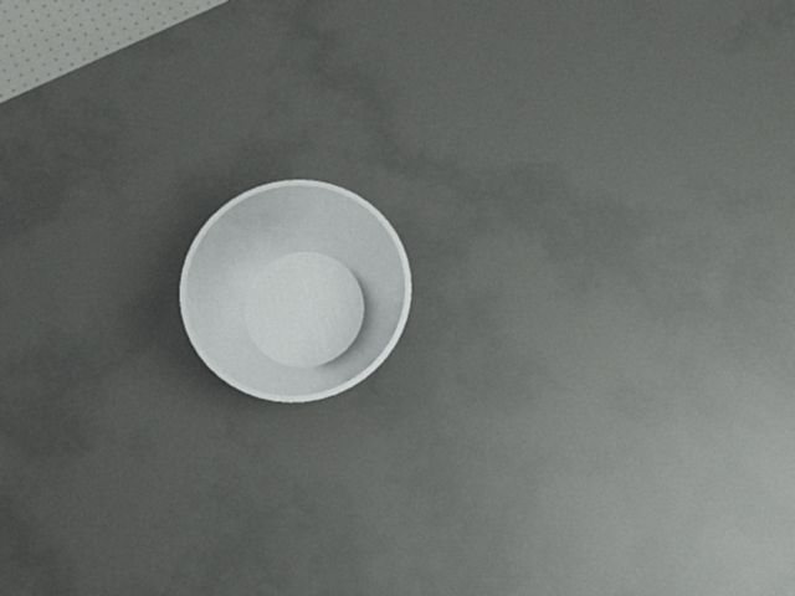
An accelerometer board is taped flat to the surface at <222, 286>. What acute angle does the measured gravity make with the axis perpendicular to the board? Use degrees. 62
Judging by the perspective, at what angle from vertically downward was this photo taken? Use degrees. 15
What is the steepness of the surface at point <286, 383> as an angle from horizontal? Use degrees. 62
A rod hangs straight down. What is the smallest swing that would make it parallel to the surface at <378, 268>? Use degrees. 28
